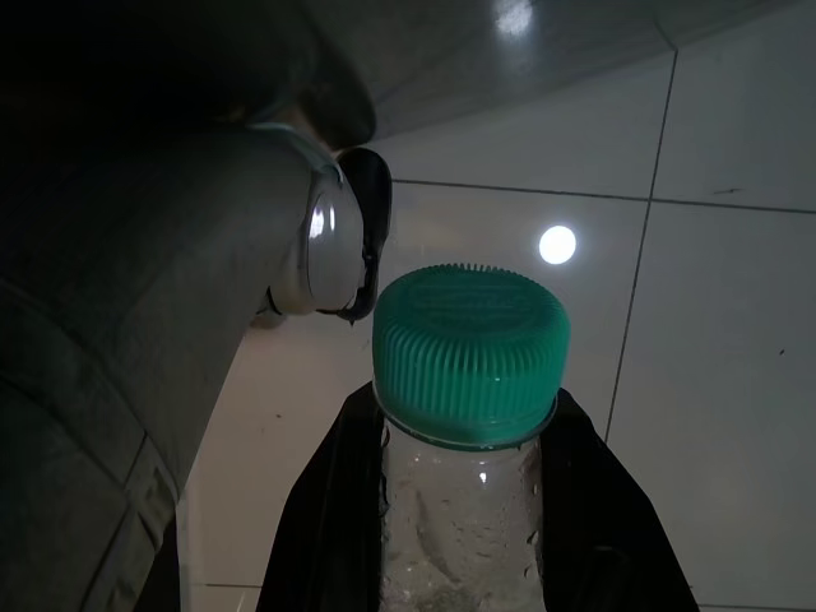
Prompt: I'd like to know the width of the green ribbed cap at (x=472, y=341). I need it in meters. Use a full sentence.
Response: The real-world width of the green ribbed cap at (x=472, y=341) is close to 0.027 meters.

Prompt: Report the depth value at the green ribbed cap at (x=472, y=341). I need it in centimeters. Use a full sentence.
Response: From where the picture was taken, the green ribbed cap at (x=472, y=341) is about 6.7 centimeters away.

